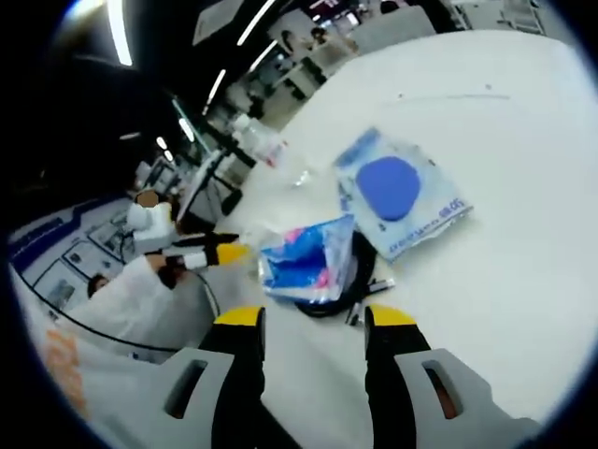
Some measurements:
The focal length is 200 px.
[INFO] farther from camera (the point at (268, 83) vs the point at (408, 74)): the point at (268, 83)
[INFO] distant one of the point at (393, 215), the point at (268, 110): the point at (268, 110)
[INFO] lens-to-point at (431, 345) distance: 12 cm
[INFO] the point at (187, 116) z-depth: 47 cm
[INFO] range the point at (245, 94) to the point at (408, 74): 439 cm
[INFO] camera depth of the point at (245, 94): 361 cm
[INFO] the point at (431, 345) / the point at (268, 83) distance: 465 cm
